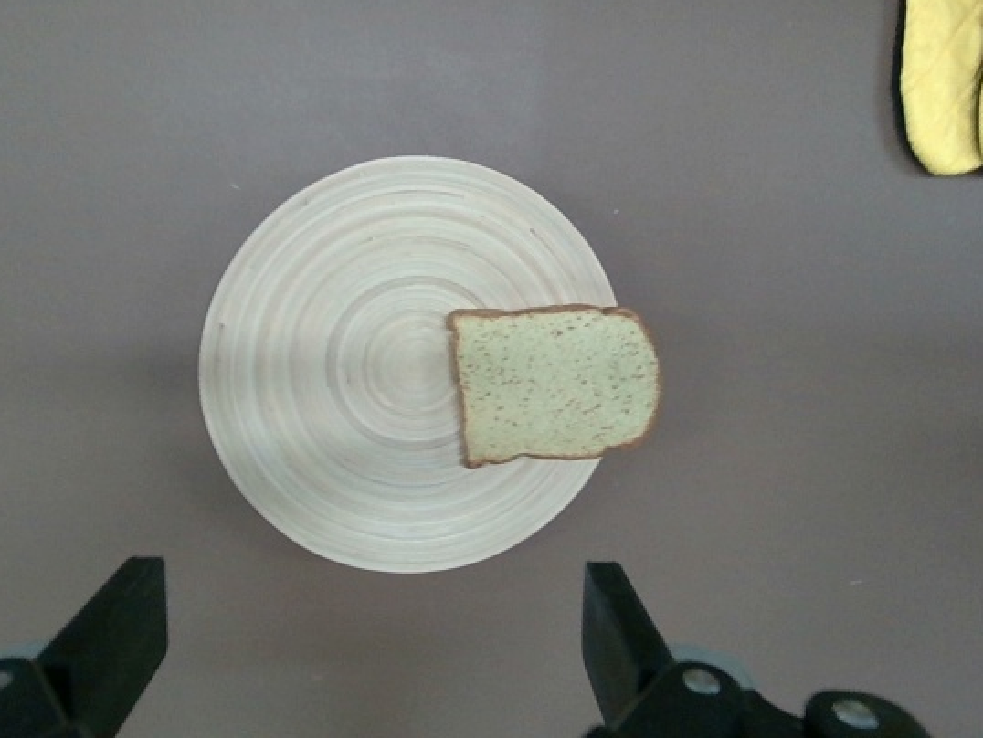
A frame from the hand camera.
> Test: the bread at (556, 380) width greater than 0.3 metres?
No.
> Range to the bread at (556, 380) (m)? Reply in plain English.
Approximately 0.497 metres.
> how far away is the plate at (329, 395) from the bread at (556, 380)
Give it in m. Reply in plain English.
Somewhere around 0.163 metres.
